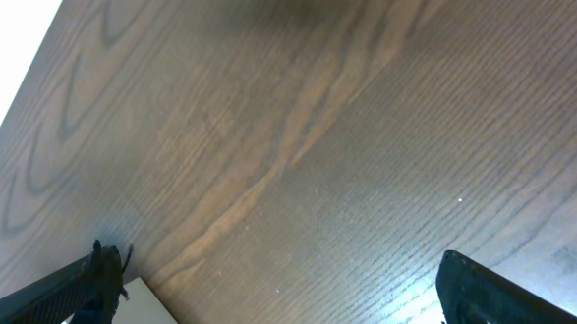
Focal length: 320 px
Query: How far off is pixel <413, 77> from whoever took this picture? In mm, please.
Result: 252
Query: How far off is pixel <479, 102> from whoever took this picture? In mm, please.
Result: 238
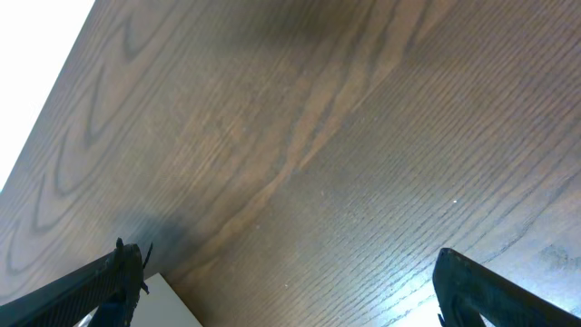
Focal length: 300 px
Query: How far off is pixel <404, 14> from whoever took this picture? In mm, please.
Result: 247
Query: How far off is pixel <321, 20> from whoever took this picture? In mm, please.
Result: 273
